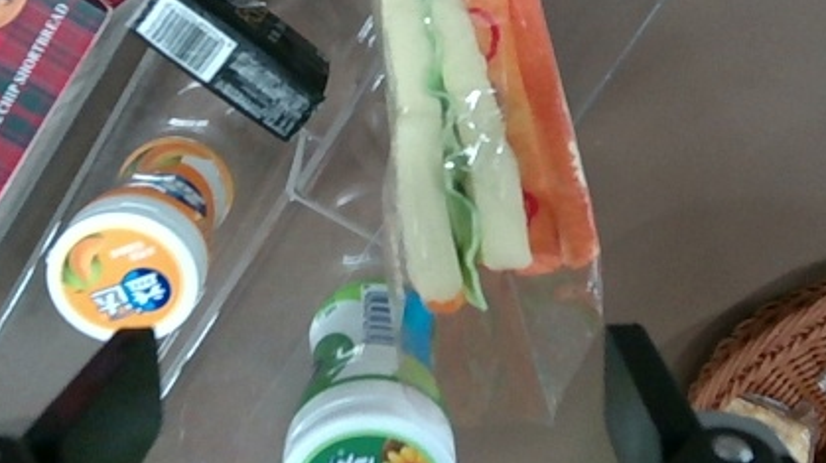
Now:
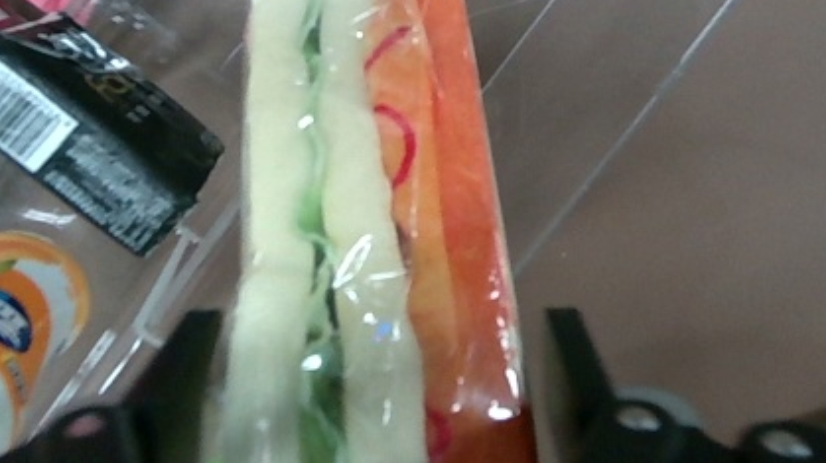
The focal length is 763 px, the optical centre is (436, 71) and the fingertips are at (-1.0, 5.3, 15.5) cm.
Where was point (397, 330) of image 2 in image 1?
[501, 145]
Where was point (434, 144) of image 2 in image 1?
[512, 32]
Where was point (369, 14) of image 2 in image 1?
out of view
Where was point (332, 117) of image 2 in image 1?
[442, 18]
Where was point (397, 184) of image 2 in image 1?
[489, 58]
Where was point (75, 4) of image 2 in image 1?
out of view
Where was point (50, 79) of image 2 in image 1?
[213, 13]
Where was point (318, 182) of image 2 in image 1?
[438, 60]
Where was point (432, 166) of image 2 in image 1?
[512, 46]
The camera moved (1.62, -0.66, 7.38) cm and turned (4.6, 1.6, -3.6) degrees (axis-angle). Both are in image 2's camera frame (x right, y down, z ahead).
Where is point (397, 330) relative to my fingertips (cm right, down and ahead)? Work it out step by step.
Same point in image 1: (501, 145)
Lens distortion: small
Without the rotation = (501, 145) rotated by (-4.6, -1.6, 3.6) degrees = (473, 211)
Shift in y = 211 − 330 = -119 px
Pixels from centre = 211 − 71 = 140 px
Depth = (focal length × move down − pixels from centre × move ahead) / shift = (763 × (-0.66) − 140 × 7.38) / (-119) = (-503.58 − 1033.2) / (-119) = -1536.78 / (-119) = 12.9 cm
Right of the camera = (x − centre x) × depth / focal length = (397 − 436) × 12.9 / 763 = -0.7 cm
Down from the camera = (y − centre y) × depth / focal length = (330 − 71) × 12.9 / 763 = 4.4 cm
From the fingertips = (right, down, depth) − fingertips = (-0.7, 4.4, 12.9) − (-1.0, 5.3, 15.5) = (0.3, -0.9, -2.6) cm
Is that point where the fingertips would close? maybe
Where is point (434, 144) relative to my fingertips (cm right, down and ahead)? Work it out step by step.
Same point in image 1: (512, 32)
Lens distortion: small
Without the rotation = (512, 32) rotated by (-4.6, -1.6, 3.6) degrees = (491, 97)
Shift in x = 491 − 434 = 57 px
Pixels from centre = 491 − 436 = 55 px
Depth = (focal length × move right − pixels from centre × move ahead) / shift = (763 × 1.62 − 55 × 7.38) / 57 = (1236.06 − 405.9) / 57 = 830.16 / 57 = 14.6 cm
Right of the camera = (x − centre x) × depth / focal length = (434 − 436) × 14.6 / 763 = 0.0 cm
Down from the camera = (y − centre y) × depth / focal length = (144 − 71) × 14.6 / 763 = 1.4 cm
From the fingertips = (right, down, depth) − fingertips = (0.0, 1.4, 14.6) − (-1.0, 5.3, 15.5) = (1.0, -3.9, -0.9) cm
Is that point where the fingertips would close? no
